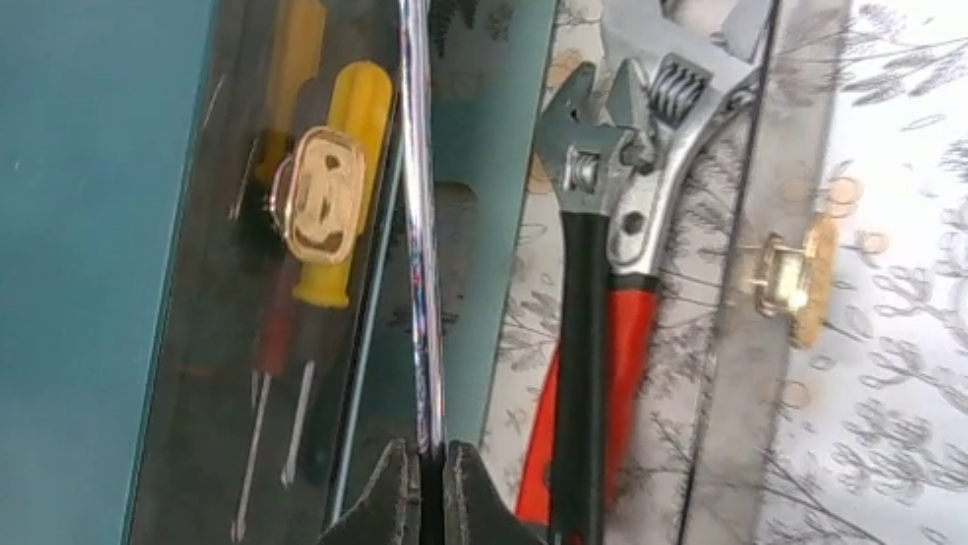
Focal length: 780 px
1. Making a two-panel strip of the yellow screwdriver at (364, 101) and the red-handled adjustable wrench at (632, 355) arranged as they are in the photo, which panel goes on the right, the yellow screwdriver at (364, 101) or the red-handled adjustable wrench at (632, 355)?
the red-handled adjustable wrench
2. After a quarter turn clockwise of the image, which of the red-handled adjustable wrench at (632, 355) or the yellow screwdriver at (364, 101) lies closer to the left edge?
the red-handled adjustable wrench
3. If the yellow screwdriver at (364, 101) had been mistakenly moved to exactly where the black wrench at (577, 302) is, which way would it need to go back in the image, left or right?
left
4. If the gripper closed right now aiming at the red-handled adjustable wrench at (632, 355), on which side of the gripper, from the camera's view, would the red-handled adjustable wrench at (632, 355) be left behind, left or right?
right
